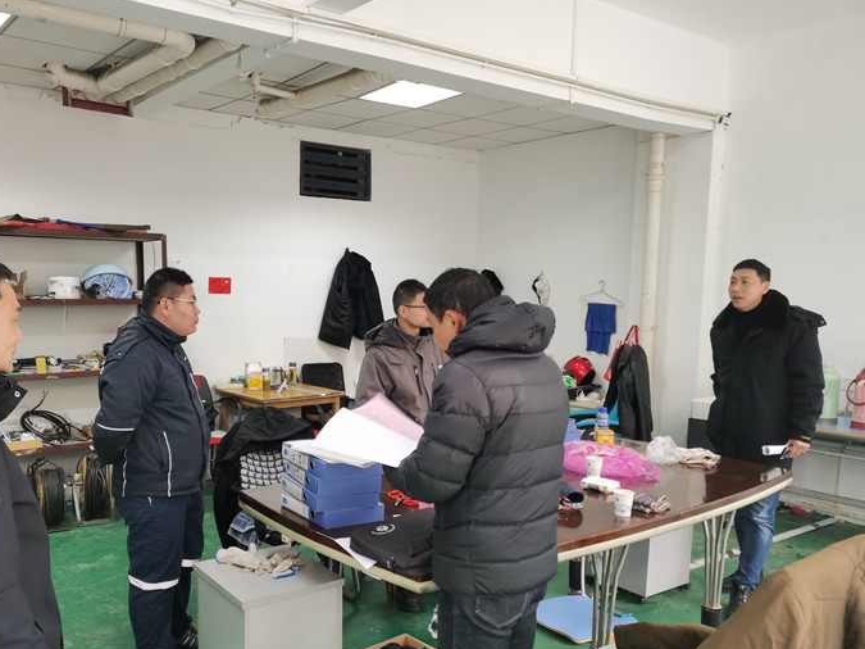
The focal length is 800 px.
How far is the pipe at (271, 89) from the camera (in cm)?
537.0
